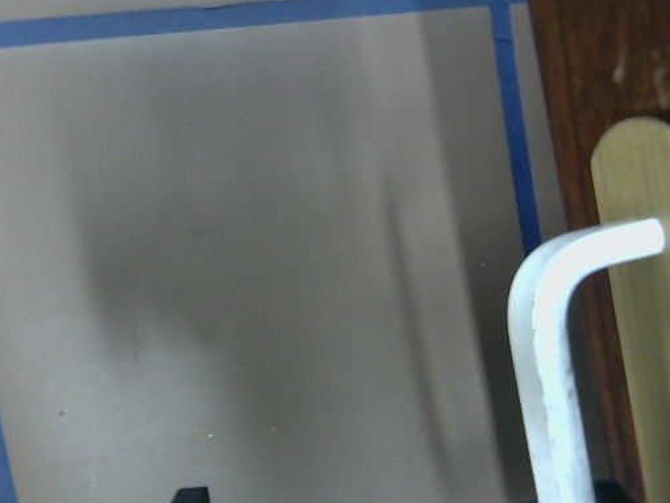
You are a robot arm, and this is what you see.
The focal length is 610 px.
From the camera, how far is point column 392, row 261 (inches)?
around 10.7 in
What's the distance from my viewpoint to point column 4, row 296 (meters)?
around 0.240 m
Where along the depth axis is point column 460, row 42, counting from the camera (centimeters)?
around 27.9 cm
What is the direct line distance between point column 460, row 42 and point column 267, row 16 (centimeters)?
around 8.6 cm
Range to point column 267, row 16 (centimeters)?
around 26.2 cm
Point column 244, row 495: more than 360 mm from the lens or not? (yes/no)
no
